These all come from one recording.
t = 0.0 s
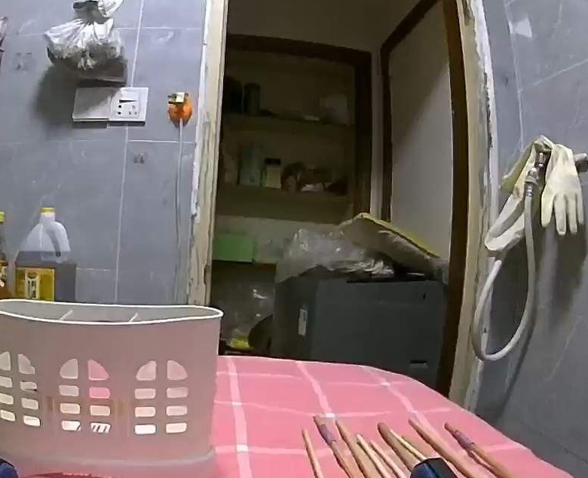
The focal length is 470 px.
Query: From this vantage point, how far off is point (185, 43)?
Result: ~1.0 m
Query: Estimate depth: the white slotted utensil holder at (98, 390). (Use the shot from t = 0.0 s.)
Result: ~0.3 m
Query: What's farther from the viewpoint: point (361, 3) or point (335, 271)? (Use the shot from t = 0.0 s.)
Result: point (361, 3)
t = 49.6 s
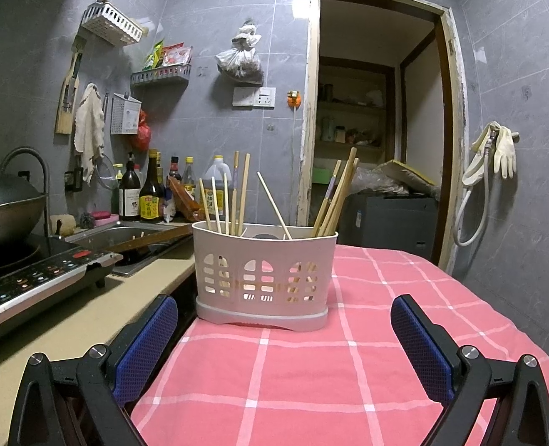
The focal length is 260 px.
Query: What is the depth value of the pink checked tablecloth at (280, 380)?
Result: ~0.2 m
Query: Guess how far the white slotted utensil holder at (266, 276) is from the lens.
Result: ~0.3 m
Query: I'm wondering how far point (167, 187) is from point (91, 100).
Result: ~0.4 m
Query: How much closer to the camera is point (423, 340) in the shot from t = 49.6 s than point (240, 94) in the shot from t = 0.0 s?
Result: 2.3 m
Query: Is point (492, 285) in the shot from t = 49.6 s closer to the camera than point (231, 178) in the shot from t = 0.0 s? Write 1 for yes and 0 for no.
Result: 1
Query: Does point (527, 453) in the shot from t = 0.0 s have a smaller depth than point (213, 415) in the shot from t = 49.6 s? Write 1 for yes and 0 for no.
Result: 0
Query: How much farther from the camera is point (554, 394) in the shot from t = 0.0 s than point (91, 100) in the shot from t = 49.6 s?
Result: 0.3 m
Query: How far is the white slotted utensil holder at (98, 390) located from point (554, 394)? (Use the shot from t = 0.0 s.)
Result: ~1.0 m
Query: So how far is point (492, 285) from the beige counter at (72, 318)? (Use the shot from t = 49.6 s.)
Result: ~1.3 m
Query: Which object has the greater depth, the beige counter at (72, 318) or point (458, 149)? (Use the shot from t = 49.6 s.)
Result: point (458, 149)
